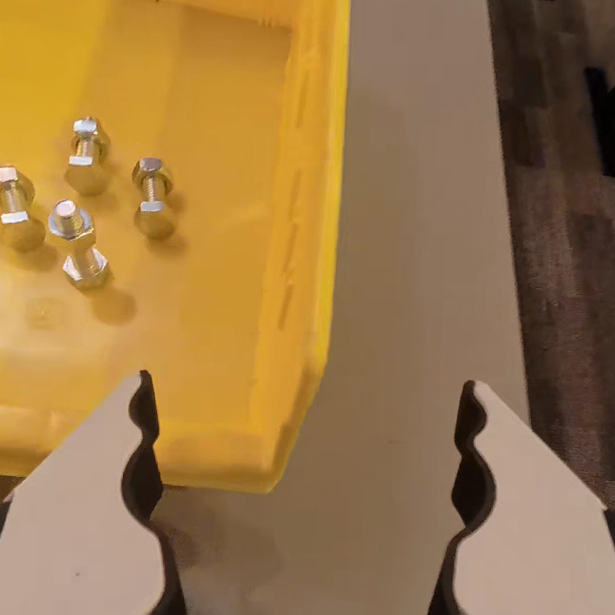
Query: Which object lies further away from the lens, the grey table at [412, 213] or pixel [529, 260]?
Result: pixel [529, 260]
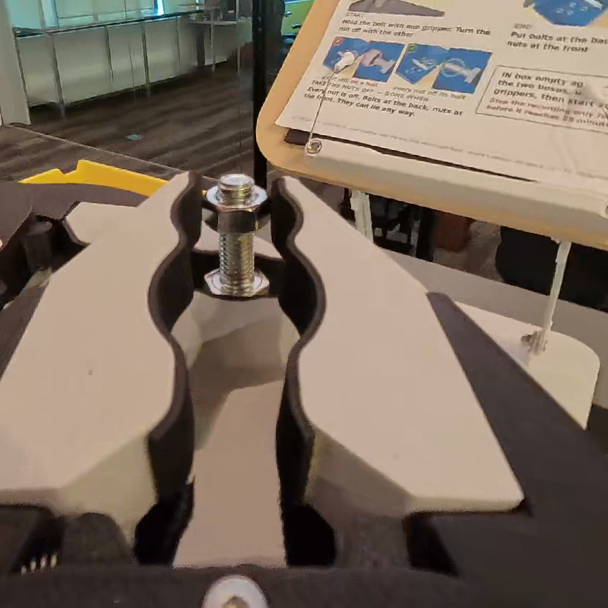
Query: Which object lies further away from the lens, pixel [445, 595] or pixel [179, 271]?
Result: pixel [179, 271]
